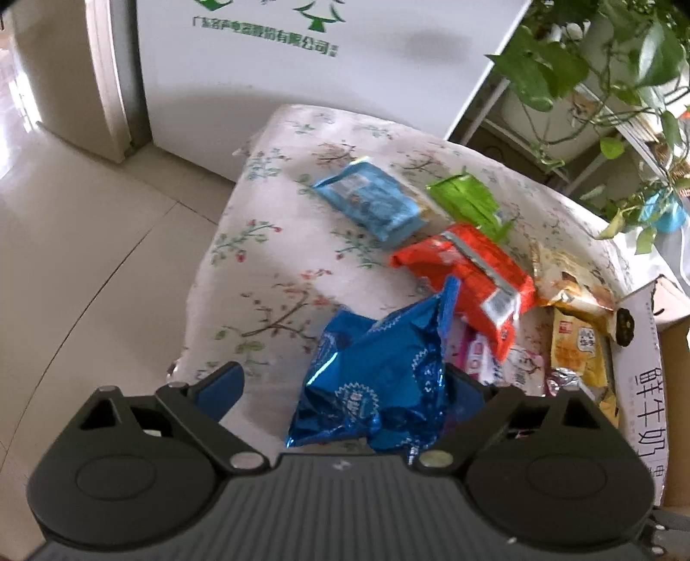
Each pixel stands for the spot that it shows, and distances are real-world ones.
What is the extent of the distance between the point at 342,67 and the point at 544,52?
0.225 metres

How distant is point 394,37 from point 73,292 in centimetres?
59.8

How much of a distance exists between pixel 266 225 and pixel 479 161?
27.7 centimetres

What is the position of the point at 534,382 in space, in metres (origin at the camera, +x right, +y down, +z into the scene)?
(0.135, 0.064, 0.189)

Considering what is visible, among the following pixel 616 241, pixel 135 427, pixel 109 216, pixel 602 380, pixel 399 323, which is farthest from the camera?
pixel 109 216

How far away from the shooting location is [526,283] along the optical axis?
0.213 meters

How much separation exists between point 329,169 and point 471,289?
156 mm

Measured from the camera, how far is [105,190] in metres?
0.500

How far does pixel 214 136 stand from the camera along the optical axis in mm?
462

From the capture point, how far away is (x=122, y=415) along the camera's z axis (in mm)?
66

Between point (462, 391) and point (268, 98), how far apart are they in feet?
1.355

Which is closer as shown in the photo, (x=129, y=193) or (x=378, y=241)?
(x=378, y=241)

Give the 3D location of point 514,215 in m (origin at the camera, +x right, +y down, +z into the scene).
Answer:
(0.188, -0.081, 0.307)

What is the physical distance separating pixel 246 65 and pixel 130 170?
0.379 metres

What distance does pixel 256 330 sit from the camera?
18.2cm

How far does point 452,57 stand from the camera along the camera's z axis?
241 mm

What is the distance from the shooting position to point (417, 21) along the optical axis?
22.2cm

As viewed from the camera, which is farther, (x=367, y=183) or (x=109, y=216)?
(x=109, y=216)

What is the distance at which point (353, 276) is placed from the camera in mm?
216

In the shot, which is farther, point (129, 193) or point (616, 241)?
point (129, 193)

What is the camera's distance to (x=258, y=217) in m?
0.220

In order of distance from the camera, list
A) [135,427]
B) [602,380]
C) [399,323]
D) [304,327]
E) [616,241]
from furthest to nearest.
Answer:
[616,241], [602,380], [304,327], [399,323], [135,427]

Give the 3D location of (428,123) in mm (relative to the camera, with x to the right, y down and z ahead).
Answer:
(97, -188, 318)
